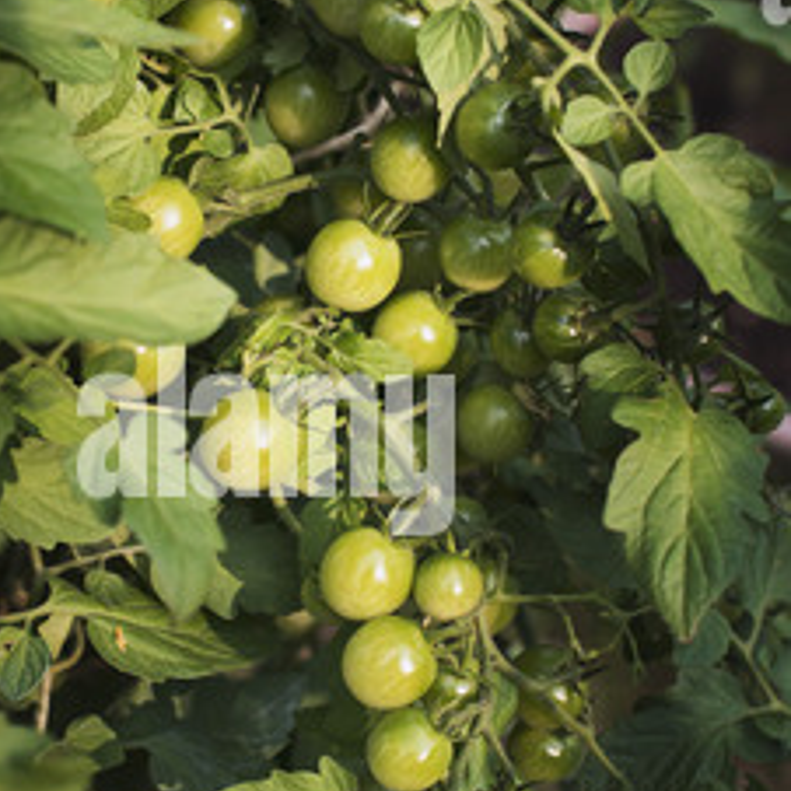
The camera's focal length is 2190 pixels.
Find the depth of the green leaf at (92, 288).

0.480 m

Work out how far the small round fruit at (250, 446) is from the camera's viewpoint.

0.573 m

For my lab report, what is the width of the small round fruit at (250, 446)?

0.026 m

